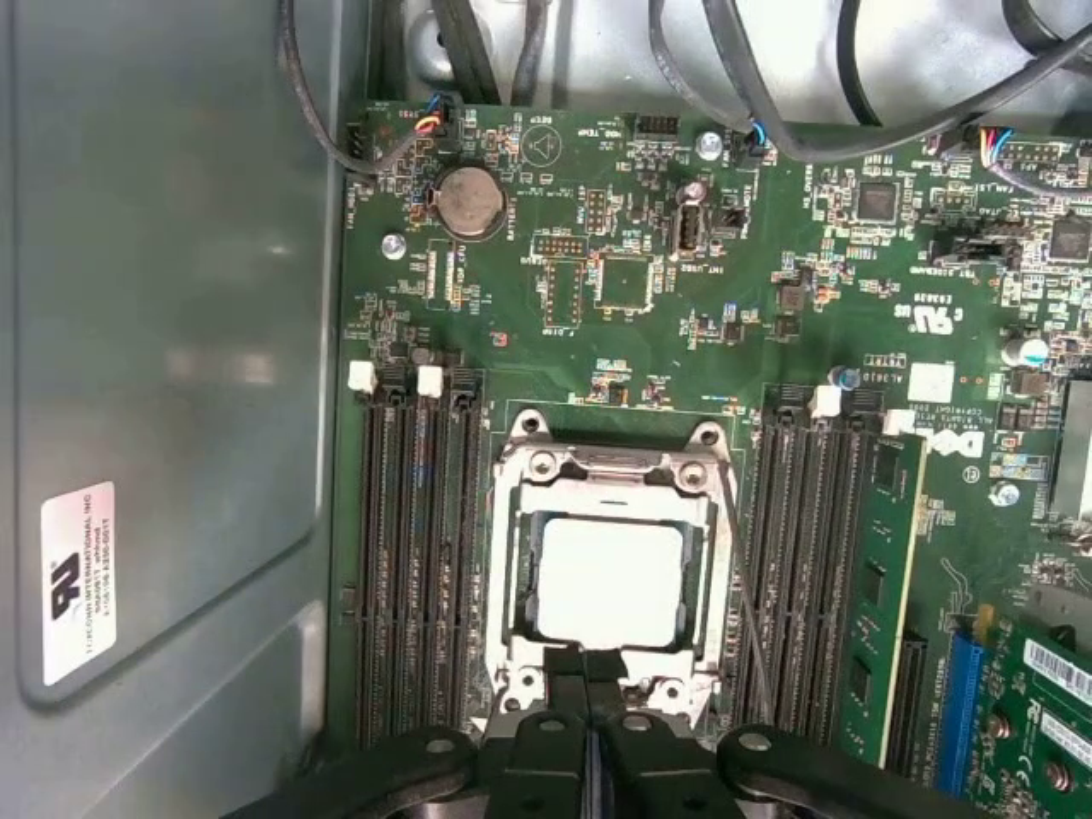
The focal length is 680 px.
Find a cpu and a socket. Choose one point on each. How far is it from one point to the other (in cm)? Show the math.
Cpu: at (611, 580), depth ≈ 21.2 cm
Socket: at (608, 464), depth ≈ 21.1 cm
Gap across the image ≈ 3.7 cm
Depth gap = 21.2 − 21.1 = 0.1 cm
Straight-line distance = √(gap across the image² + depth gap²) = √(3.7² + 0.1²) = 3.7 cm
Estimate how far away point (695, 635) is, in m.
0.217
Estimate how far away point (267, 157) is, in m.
0.165
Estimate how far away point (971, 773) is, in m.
0.206
